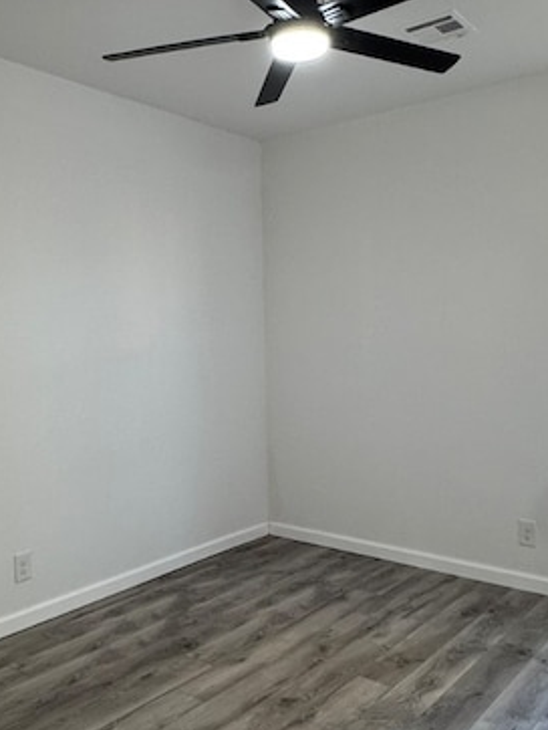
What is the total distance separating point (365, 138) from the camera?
4020 mm

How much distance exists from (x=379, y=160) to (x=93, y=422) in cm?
220

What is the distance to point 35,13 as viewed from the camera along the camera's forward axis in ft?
8.80

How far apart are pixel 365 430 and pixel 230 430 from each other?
0.87 m

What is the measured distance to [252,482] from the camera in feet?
14.8

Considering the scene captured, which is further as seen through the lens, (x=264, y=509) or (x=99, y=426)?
(x=264, y=509)

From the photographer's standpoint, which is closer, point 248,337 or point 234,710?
point 234,710

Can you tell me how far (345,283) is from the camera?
417 cm

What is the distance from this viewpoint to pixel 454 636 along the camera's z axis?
3.03m

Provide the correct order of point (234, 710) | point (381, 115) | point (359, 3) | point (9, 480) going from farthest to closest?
point (381, 115) → point (9, 480) → point (234, 710) → point (359, 3)

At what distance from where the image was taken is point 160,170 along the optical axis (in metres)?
3.85

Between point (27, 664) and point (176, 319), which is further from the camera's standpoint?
point (176, 319)

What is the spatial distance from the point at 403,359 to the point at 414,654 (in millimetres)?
1662

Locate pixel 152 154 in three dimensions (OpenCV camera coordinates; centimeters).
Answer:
(-69, -117, 380)

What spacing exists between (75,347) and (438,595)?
7.42 ft

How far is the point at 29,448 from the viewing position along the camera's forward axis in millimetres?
3244

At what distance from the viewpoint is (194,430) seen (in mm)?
4095

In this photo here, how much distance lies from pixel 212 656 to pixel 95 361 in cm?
158

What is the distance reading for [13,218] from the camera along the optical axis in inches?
124

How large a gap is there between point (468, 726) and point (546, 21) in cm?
277

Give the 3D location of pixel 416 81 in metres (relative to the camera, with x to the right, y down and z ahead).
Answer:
(0.72, -1.43, 3.47)

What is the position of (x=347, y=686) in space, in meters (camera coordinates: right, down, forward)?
(0.28, 1.25, 2.62)

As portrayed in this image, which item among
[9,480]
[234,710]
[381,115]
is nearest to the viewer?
[234,710]
